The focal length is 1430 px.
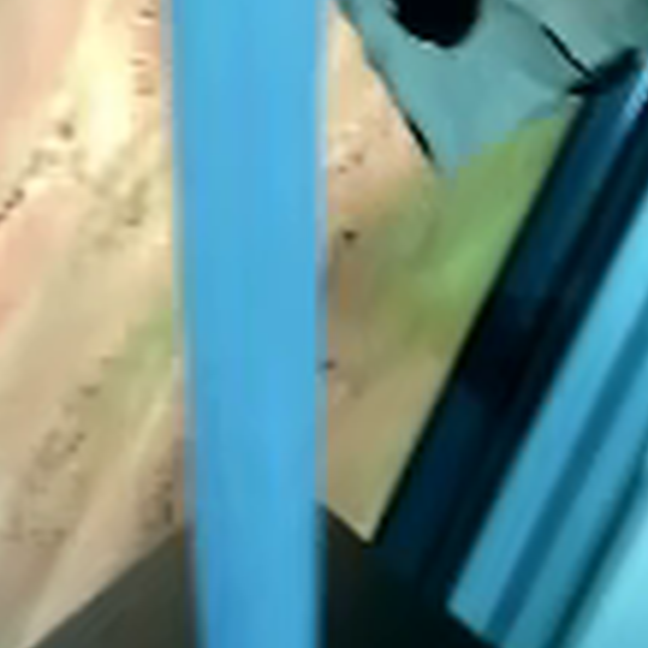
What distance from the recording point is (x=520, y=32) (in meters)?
0.40

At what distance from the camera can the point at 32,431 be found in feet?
1.42

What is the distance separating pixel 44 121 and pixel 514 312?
0.15 metres

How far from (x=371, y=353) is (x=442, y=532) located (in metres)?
0.06

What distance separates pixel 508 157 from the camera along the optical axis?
1.401 ft

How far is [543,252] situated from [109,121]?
135mm

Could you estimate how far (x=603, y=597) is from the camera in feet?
1.47

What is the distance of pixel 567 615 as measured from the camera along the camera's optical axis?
44.9 cm

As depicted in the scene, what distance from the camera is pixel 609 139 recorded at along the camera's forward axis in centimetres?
42.7

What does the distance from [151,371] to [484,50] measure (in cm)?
13.6

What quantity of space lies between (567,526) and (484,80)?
0.465 feet

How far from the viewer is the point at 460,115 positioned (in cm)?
39.6

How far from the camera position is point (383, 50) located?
398mm

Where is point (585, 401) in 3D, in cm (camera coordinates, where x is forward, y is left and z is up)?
(44.0, -7.9, -2.4)

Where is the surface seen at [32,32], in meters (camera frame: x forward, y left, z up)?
(0.413, 0.085, 0.085)

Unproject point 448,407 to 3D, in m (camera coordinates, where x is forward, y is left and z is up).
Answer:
(0.439, -0.038, -0.025)

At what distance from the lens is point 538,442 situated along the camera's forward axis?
442 millimetres

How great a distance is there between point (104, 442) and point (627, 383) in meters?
0.16
